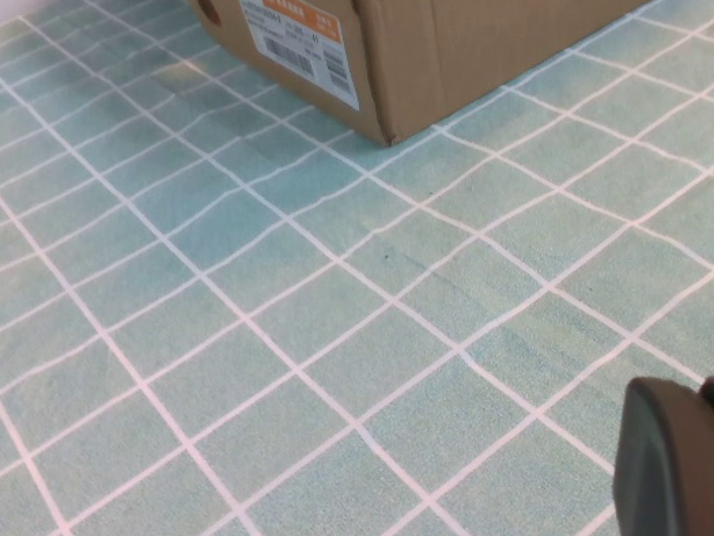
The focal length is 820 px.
The estimated depth of pixel (x=125, y=438) from the camera is 0.302 m.
Relative to the camera, pixel (x=686, y=195) sits at a depth of 0.336 m.
In the depth comparison of pixel (x=601, y=532) and pixel (x=287, y=45), the closer one is pixel (x=601, y=532).
In camera coordinates, pixel (x=626, y=264) has a depth of 0.314 m.
The distance separating pixel (x=125, y=438) and pixel (x=181, y=314) is roughly 0.062 m.
Pixel (x=235, y=434) lies at roughly 0.293 m from the camera.
